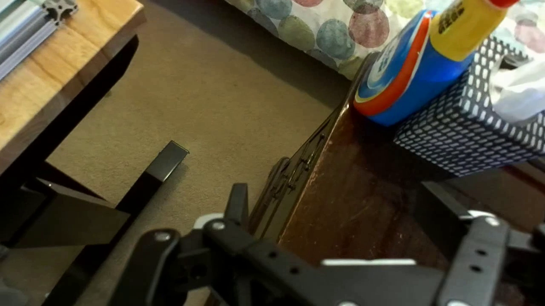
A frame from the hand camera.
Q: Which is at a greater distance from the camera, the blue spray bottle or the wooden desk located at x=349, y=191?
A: The wooden desk is deeper.
